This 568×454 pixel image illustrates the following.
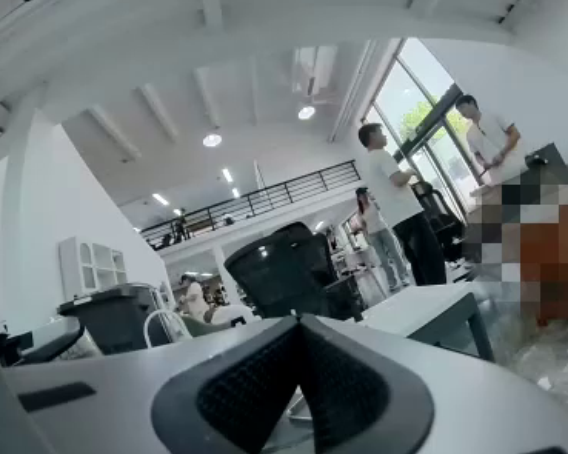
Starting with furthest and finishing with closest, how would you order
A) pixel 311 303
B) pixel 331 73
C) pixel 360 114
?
pixel 360 114 > pixel 331 73 > pixel 311 303

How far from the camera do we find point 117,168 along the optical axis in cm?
615.8

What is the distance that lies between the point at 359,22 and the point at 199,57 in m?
1.263

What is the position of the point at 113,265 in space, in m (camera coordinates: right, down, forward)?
(-2.263, 0.539, 2.749)

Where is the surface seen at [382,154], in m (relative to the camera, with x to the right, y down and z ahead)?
(0.802, -0.586, 1.742)

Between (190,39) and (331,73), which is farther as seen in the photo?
(331,73)

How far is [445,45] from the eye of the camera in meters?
2.642

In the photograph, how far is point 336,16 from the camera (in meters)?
1.368

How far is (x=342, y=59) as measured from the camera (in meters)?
4.672

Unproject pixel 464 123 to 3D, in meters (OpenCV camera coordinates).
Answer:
(3.324, -1.872, 3.349)

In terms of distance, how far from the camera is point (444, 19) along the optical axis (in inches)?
57.69

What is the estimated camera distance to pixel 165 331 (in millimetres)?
1429

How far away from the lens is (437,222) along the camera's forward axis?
1.909 m

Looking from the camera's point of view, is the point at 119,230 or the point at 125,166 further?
the point at 125,166

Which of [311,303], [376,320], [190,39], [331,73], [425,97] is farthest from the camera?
[331,73]

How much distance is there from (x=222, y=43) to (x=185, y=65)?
291 millimetres

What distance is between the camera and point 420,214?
1.595 meters

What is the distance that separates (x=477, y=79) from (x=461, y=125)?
1.099 metres

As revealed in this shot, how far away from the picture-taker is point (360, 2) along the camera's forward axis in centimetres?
135.7

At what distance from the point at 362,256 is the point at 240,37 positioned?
2.653 metres

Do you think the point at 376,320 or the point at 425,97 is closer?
the point at 376,320

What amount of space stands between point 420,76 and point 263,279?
16.690 feet

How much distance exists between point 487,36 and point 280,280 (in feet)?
11.397
